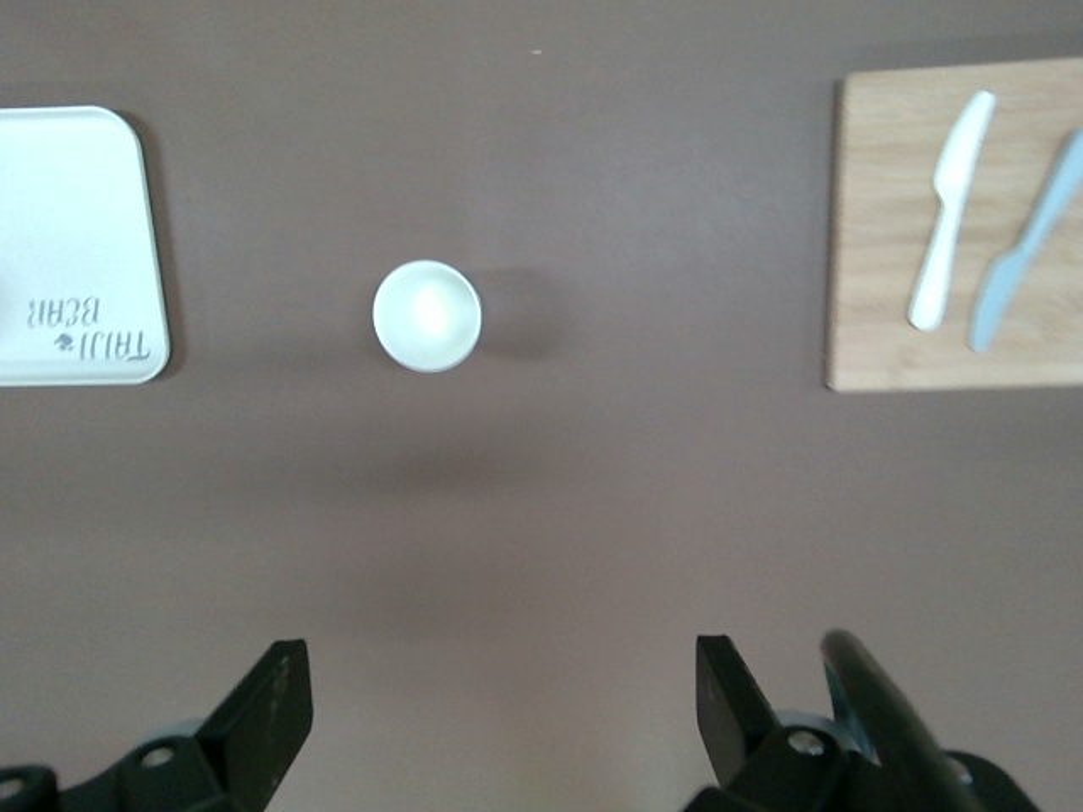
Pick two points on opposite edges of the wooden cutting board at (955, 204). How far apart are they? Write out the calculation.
Real size ~ 23.9 cm
Edge pixels: (955, 68), (955, 388)
Size in the image = 388 - 68 = 320 px
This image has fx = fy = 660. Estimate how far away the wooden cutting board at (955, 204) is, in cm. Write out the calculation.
Depth = focal length * real size / size in the image = 660 * 23.9 / 320 = 49.3 cm
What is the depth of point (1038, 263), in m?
0.499
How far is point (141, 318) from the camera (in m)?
0.552
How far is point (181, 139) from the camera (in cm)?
52.3
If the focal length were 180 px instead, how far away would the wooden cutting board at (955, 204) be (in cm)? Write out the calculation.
Depth = focal length * real size / size in the image = 180 * 23.9 / 320 = 13.4 cm
